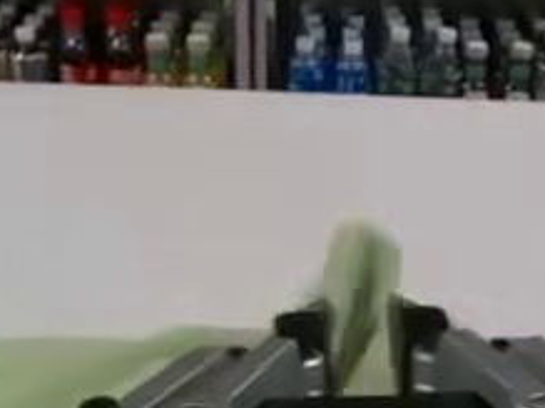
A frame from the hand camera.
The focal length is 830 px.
Can you tell how far the point at column 31, row 406 is from the camera? Use a full sentence.
From the look of it, the point at column 31, row 406 is 31.9 cm from the camera.
Determine the additional camera distance of the point at column 523, row 48 over the point at column 526, row 302. Use a full sentence.
Taking the point at column 526, row 302 as the reference, the point at column 523, row 48 is farther away by 101.7 cm.
is the point at column 498, row 110 further away than 33 cm from cam
yes
Can you tell me whether the point at column 416, row 230 or the point at column 533, row 75 is closer to the camera? Use a full sentence.
Checking the point at column 416, row 230 against the point at column 533, row 75, the one with less depth is the point at column 416, row 230.
i need the depth for the point at column 38, row 369
Use a full sentence.
From the look of it, the point at column 38, row 369 is 33.8 cm from the camera.
Next, the distance between the point at column 38, row 369 and the point at column 526, row 302. Use a full sentence.
The Euclidean distance from the point at column 38, row 369 to the point at column 526, row 302 measures 21.9 cm.
Let me check the distance from the point at column 31, row 406 to the point at column 523, row 48. Use a full sentence.
The point at column 523, row 48 lies at a distance from the point at column 31, row 406 of about 125.5 cm.
